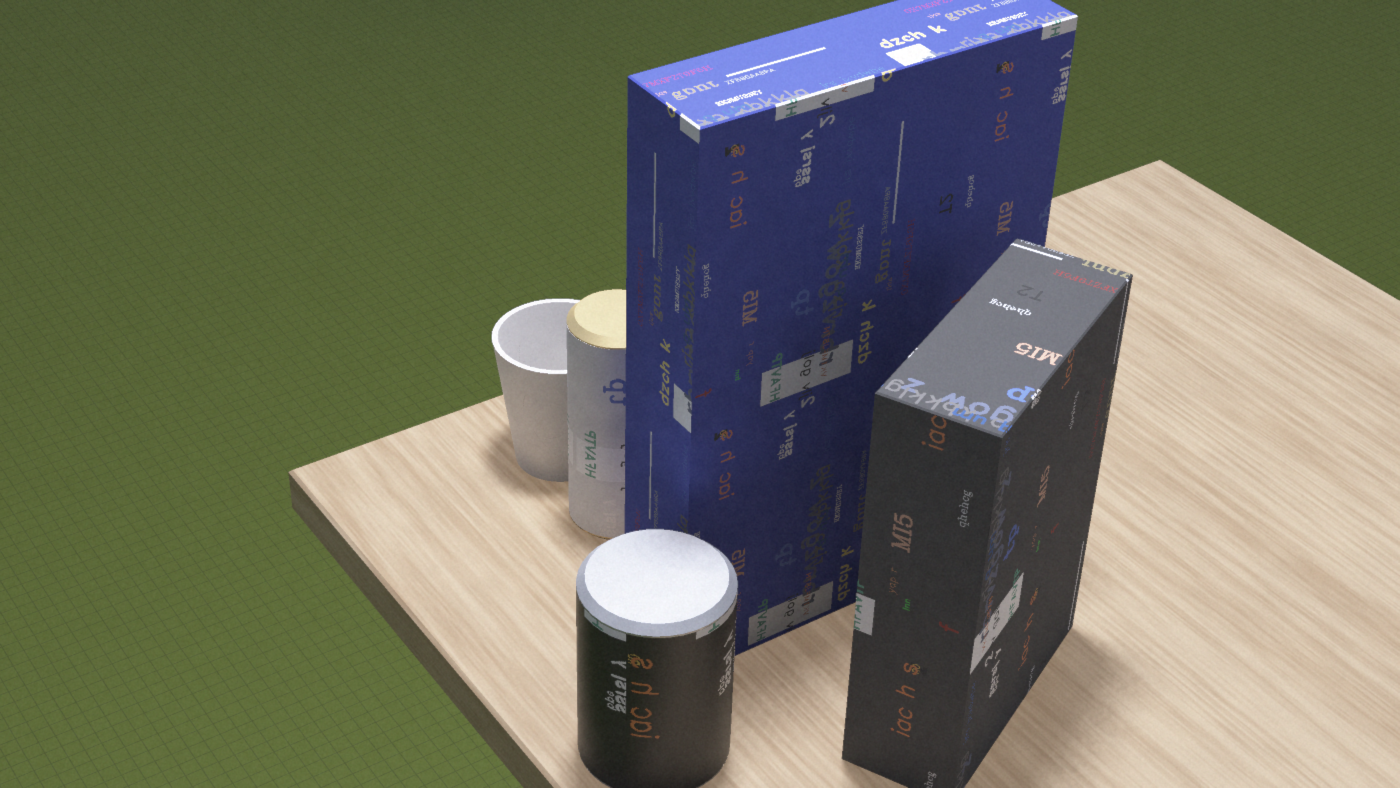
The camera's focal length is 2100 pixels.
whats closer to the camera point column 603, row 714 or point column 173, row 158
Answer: It looks like point column 603, row 714 is nearer.
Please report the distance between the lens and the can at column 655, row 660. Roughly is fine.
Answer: Its depth is about 37 inches.
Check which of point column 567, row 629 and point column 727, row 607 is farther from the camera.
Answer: Point column 567, row 629 sits farther back.
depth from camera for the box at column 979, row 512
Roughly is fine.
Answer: It's roughly 35 inches from the lens.
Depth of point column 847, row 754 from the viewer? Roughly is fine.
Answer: The depth is 40 inches.
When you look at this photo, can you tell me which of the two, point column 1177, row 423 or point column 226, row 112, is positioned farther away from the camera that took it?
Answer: Farther: point column 226, row 112
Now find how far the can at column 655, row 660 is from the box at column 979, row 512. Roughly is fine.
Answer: It comes to 6 inches.
